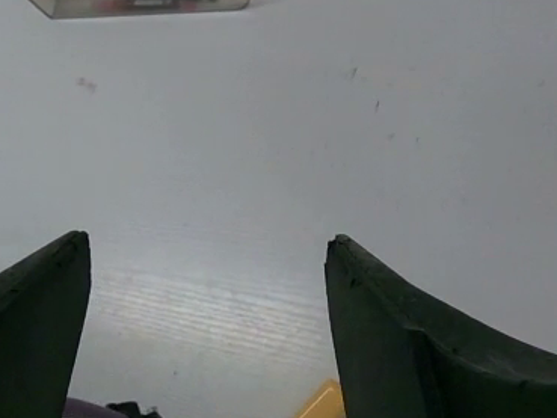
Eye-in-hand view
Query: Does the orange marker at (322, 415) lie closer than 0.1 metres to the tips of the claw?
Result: no
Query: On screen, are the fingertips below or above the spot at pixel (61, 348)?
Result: above
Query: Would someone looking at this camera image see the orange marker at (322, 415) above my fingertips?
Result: no
